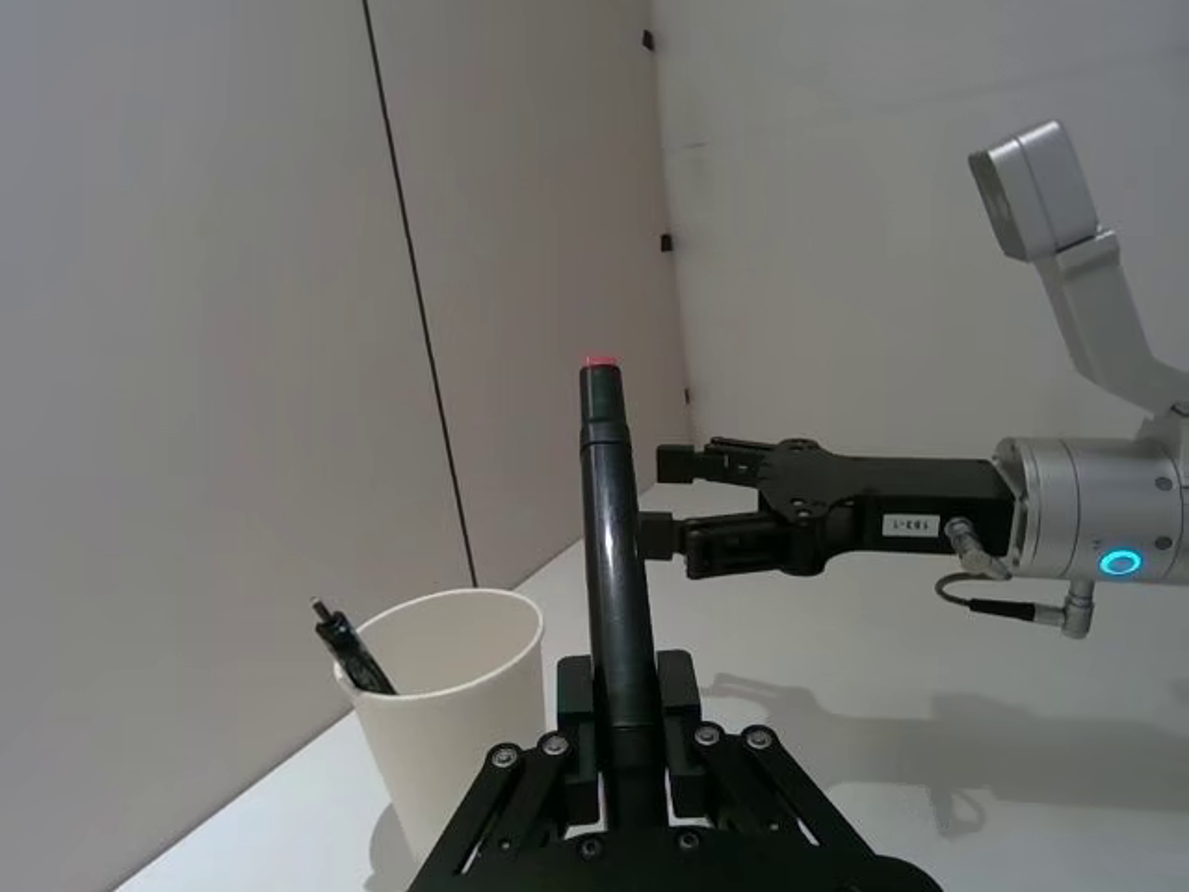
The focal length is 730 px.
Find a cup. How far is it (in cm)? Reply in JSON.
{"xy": [456, 651], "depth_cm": 35.5}
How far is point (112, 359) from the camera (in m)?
0.345
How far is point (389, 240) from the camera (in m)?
0.488
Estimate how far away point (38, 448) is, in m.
0.321
